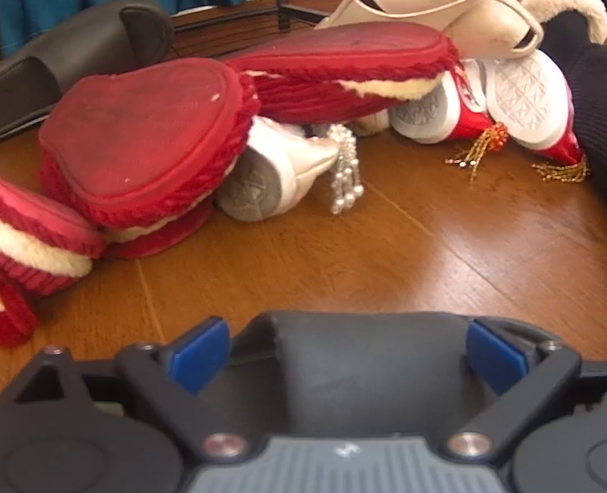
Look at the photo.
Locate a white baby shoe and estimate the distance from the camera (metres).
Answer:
column 270, row 179, 0.25 meters
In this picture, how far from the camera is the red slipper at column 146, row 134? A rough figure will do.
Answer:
0.22 meters
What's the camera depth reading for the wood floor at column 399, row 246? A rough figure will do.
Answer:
0.29 meters
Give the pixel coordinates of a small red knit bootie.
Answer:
column 14, row 235
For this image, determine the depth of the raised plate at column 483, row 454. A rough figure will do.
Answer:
not visible
